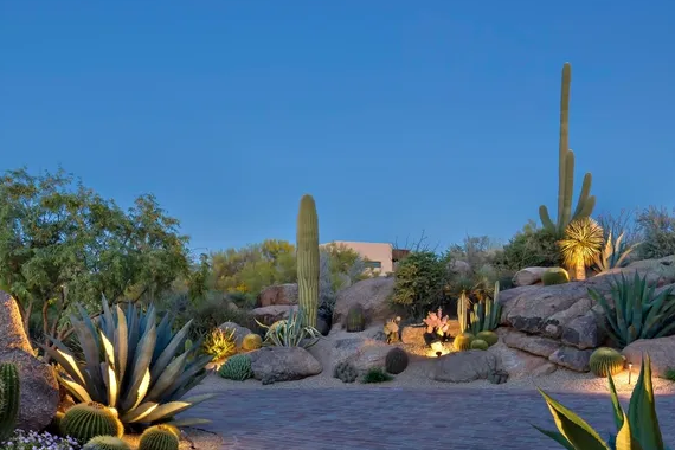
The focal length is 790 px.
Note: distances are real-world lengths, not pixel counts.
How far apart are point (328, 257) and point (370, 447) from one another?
24.6 meters

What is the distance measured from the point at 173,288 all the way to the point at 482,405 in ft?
46.6

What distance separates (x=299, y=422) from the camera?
11.3 meters

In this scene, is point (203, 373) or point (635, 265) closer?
point (203, 373)

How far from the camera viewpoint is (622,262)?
88.7ft

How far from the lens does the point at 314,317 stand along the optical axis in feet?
67.6

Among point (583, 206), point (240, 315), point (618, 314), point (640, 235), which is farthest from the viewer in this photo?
point (640, 235)

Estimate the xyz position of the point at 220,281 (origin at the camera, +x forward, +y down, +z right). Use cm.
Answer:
(3362, 234, -501)

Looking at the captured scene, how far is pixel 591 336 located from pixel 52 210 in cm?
1307

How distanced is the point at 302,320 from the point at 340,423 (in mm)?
9276

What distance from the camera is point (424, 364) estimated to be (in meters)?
16.9

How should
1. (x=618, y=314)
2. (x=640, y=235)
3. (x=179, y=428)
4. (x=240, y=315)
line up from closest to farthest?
(x=179, y=428), (x=618, y=314), (x=240, y=315), (x=640, y=235)

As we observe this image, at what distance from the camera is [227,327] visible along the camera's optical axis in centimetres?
2096

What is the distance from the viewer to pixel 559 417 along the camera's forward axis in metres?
4.09

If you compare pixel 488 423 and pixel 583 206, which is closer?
pixel 488 423

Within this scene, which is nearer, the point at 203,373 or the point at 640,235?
the point at 203,373

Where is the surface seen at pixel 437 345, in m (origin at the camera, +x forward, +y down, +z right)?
(17.03, 2.48, 2.05)

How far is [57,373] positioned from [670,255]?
25.3 metres

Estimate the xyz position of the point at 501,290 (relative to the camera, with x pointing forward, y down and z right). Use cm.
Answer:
(2298, 181, 458)

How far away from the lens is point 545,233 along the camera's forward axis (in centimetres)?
2790

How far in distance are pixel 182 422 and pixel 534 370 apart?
8.56 metres

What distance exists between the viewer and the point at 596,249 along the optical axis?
26.2m

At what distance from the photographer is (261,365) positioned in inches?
670
